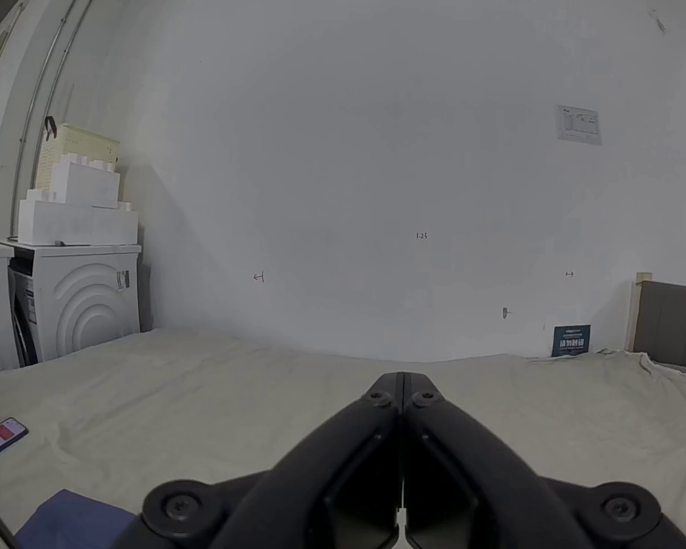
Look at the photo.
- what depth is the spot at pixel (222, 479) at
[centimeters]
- 46.8 centimeters
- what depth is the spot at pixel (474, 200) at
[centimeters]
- 109.1 centimeters
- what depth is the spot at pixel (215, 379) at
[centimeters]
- 87.0 centimeters
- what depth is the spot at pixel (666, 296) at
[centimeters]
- 71.7 centimeters
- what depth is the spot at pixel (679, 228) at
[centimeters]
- 87.8 centimeters
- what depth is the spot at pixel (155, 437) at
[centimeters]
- 54.6 centimeters
